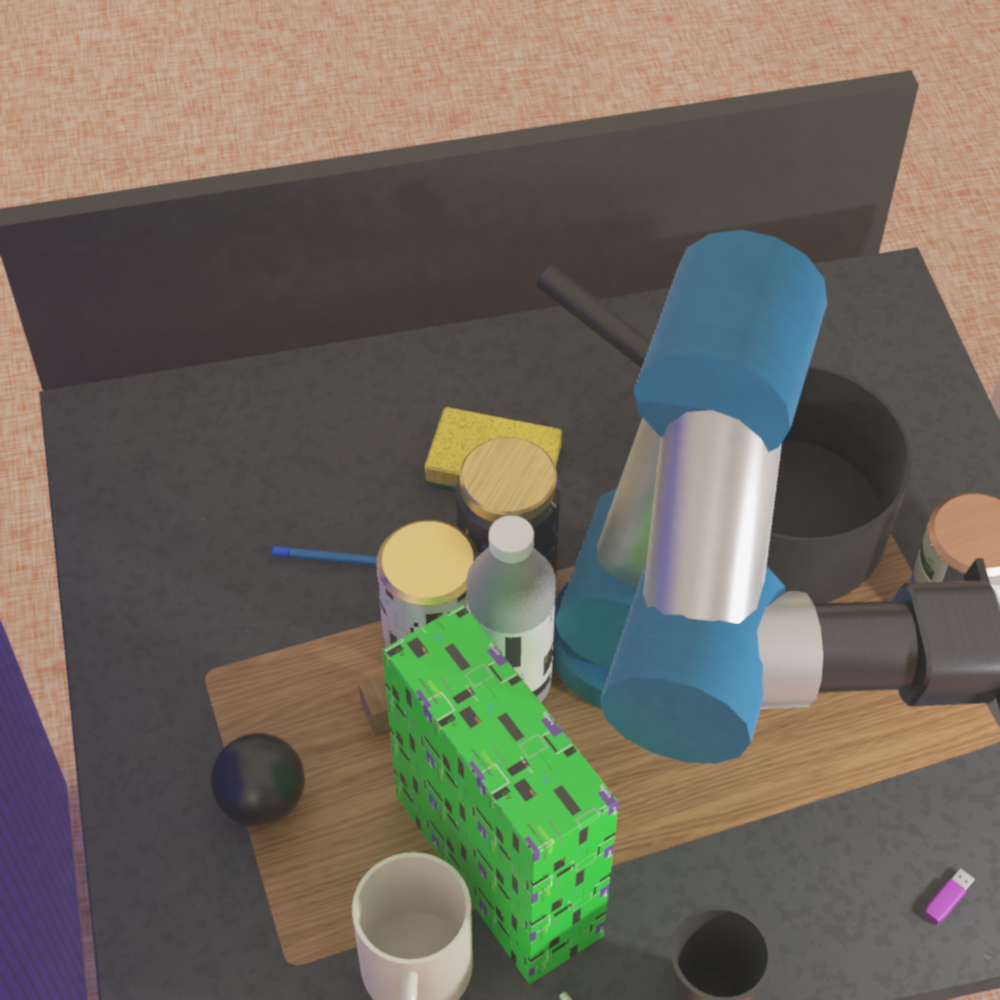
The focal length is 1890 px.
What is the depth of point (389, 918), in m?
1.32
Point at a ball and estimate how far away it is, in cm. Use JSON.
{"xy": [257, 779], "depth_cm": 131.7}
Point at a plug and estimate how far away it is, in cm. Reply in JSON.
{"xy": [948, 897], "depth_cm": 132.5}
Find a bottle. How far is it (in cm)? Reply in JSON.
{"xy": [516, 600], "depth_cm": 130.3}
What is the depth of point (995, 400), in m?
1.93
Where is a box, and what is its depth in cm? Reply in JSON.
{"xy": [499, 791], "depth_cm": 115.2}
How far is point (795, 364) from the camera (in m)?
1.11
